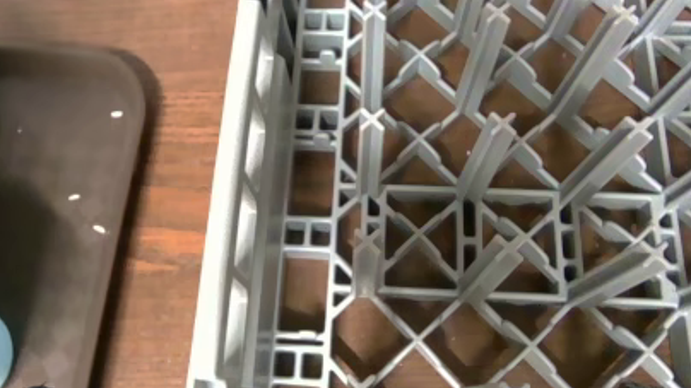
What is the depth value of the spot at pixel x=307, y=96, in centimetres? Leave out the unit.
32.7

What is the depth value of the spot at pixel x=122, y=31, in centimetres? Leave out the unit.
35.9

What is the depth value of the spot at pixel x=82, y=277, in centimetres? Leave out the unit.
29.5

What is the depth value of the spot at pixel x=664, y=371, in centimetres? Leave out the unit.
25.3

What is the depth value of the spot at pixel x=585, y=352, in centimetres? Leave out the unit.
27.3

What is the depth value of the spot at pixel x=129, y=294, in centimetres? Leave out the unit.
29.4

